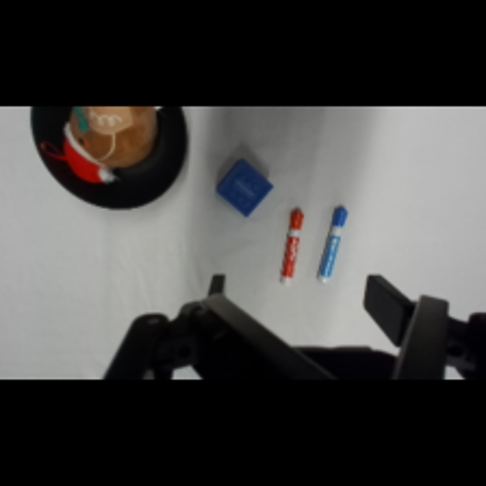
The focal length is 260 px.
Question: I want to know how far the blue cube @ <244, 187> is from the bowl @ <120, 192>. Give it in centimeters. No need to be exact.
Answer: about 17 cm

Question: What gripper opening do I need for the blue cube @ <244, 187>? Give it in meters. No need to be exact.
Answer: about 0.06 m

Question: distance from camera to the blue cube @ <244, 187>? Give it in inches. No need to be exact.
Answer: about 14 in

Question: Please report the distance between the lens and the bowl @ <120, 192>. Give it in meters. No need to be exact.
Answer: about 0.35 m

